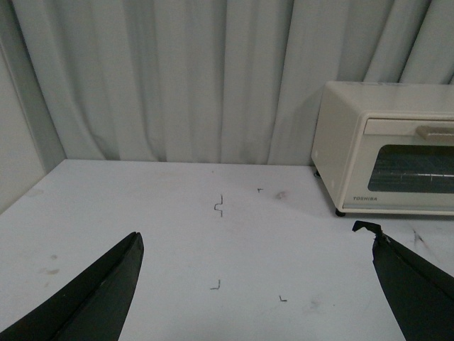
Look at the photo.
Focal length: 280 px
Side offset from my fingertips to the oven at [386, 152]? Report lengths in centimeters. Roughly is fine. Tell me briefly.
Should be 24 cm right.
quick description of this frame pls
Two dark gripper fingers are open over a bare white tabletop with a few small marks, with a cream Toshiba toaster oven at the right and a pale curtain behind.
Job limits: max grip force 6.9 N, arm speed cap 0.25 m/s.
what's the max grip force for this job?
The max grip force is 6.9 N.
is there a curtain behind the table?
Yes, there is.
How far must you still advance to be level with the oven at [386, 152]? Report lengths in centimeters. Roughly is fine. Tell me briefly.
31 cm in the pointing direction.
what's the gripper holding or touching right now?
Nothing, it's empty.
